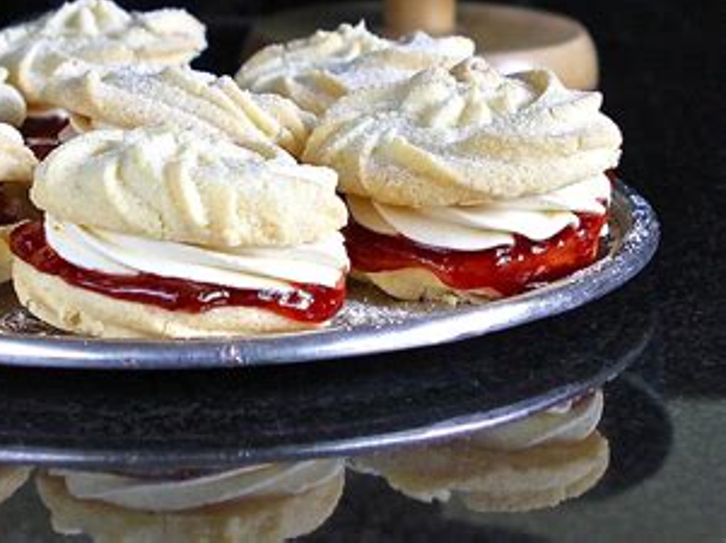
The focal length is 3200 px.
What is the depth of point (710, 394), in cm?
67.0
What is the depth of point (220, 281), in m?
0.662
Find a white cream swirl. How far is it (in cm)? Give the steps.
Pixel: (201, 259)
Opposite edges: (49, 242), (346, 271)
Size in pixels = √((346 - 49)² + (271 - 242)²) = 298 px
Real size ≈ 6.2 cm
Distance = focal length × real size / size in pixels = 3200 × 6.2 / 298 = 66.6 cm
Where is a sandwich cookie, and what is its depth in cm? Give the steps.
Pixel: (179, 240)
Opposite edges: (13, 232), (343, 247)
Size in pixels = √((343 - 13)² + (247 - 232)²) = 330 px
Real size ≈ 6.9 cm
Distance = focal length × real size / size in pixels = 3200 × 6.9 / 330 = 66.9 cm
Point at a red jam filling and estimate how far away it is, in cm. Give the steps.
Pixel: (174, 288)
Opposite edges: (13, 252), (336, 312)
Size in pixels = √((336 - 13)² + (312 - 252)²) = 329 px
Real size ≈ 6.9 cm
Distance = focal length × real size / size in pixels = 3200 × 6.9 / 329 = 67.1 cm
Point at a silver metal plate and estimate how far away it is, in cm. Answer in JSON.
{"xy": [49, 348], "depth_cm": 65.1}
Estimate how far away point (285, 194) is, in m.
0.660
